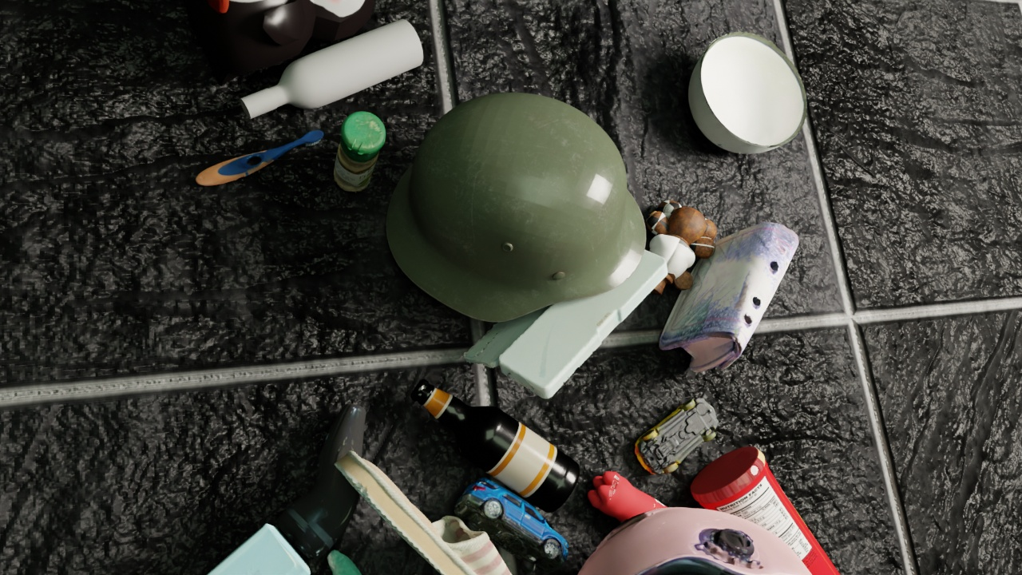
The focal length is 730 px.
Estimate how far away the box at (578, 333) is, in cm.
74.8
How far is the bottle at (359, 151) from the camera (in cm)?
72.5
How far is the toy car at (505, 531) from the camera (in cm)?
71.6
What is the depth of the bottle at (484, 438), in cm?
72.6
